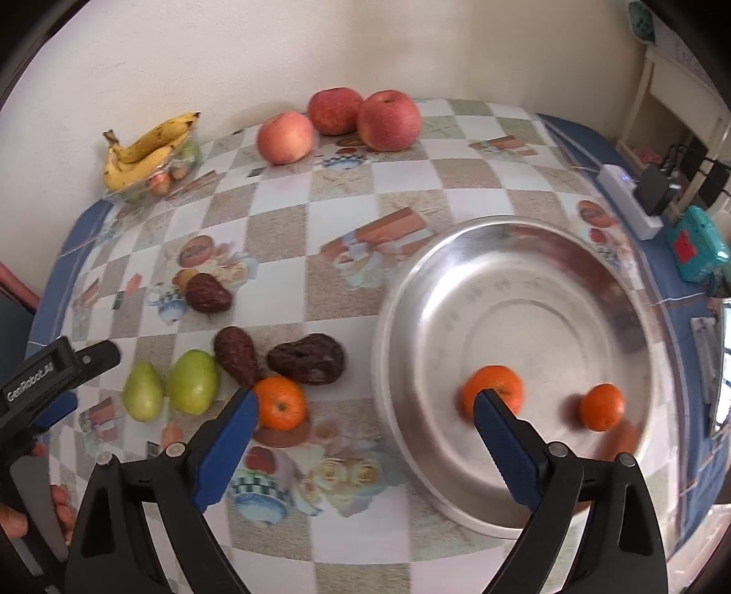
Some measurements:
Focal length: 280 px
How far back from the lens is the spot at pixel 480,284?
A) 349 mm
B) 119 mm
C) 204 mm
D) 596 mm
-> C) 204 mm
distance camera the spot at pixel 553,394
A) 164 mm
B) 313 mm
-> A) 164 mm
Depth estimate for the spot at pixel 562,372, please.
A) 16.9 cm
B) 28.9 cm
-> A) 16.9 cm
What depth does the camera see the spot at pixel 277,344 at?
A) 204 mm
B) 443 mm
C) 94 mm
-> A) 204 mm
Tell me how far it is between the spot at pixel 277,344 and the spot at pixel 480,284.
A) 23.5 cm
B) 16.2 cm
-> B) 16.2 cm
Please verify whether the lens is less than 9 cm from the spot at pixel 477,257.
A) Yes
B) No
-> B) No
